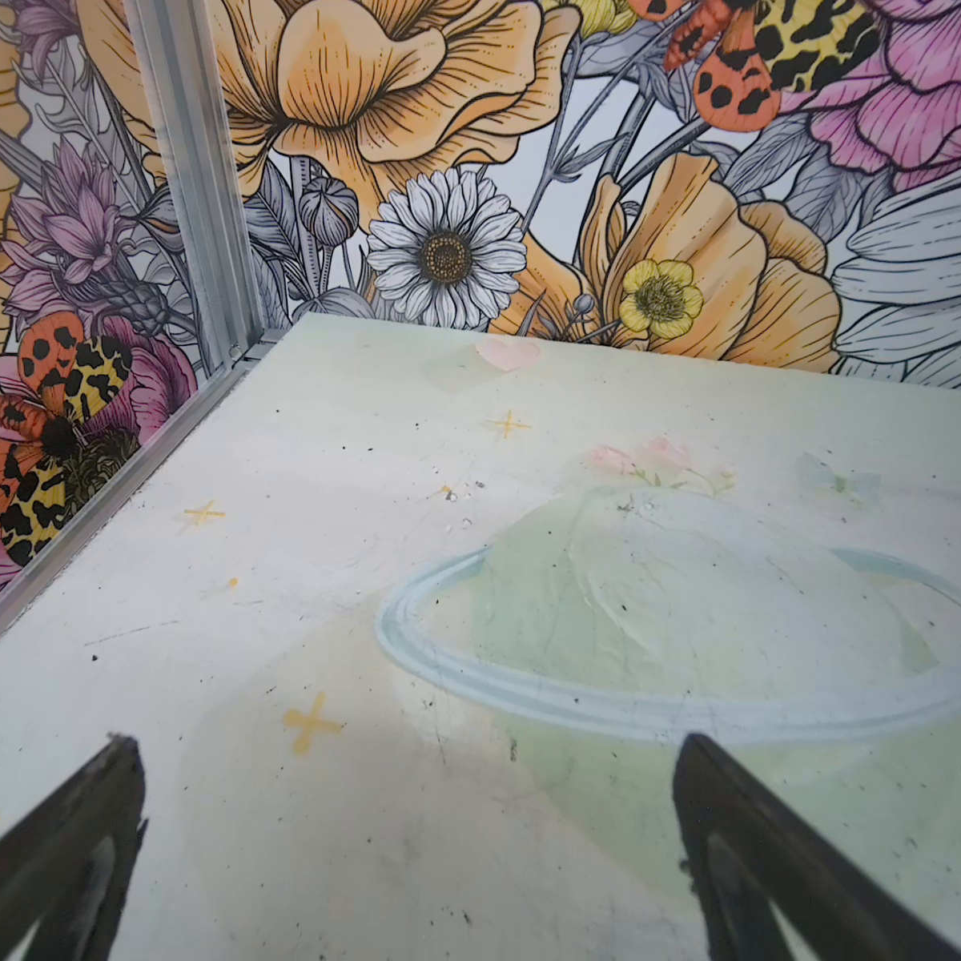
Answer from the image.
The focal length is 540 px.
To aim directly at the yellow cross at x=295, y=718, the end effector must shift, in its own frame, down.
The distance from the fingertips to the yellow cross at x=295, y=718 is 13.5 centimetres.
